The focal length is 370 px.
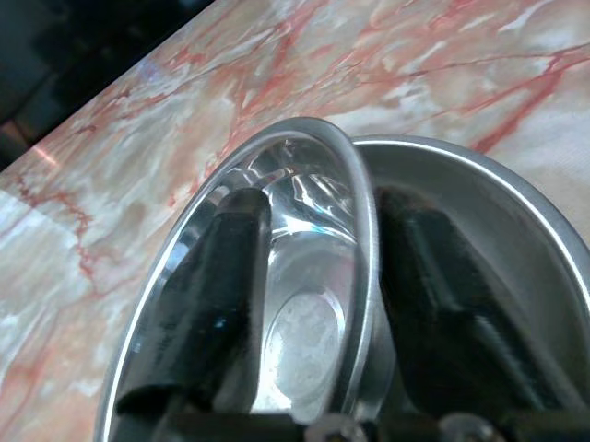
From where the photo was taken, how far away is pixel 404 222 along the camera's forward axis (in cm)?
7.3

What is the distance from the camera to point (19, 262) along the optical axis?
42.1cm

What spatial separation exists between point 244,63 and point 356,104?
225mm

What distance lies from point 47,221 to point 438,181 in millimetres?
475

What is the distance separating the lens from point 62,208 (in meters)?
0.462

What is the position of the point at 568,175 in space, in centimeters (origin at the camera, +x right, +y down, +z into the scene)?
(12.1, -1.9, 15.9)

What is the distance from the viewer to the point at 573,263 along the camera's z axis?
4.01 inches

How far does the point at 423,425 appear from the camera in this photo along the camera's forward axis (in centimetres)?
5.1

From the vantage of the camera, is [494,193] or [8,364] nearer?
[494,193]

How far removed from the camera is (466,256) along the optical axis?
6.6 centimetres

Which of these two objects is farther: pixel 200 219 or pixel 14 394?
pixel 14 394

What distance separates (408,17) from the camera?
31.4 cm

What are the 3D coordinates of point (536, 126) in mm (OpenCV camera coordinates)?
(123, -46, 184)

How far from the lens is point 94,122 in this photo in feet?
2.118

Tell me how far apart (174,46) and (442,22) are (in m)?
0.553

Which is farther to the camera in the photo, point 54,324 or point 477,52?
point 54,324

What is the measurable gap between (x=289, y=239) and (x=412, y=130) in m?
0.120
